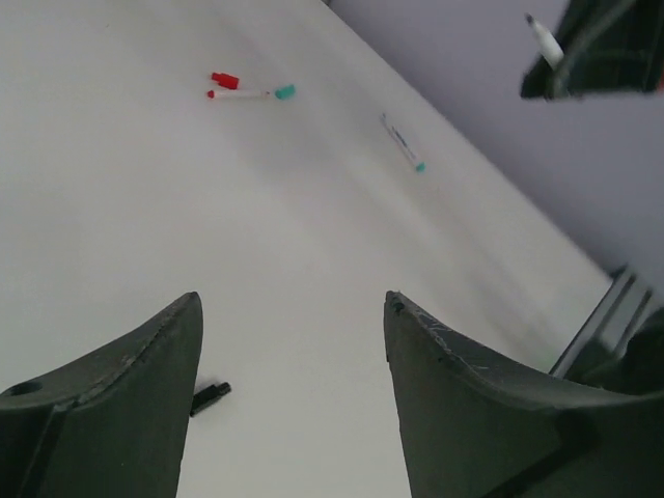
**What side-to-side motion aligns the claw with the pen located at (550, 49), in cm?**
right 15.0 cm

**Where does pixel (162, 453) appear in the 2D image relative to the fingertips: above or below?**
below

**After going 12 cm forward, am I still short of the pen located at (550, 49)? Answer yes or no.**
yes

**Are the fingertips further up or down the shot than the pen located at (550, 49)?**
down

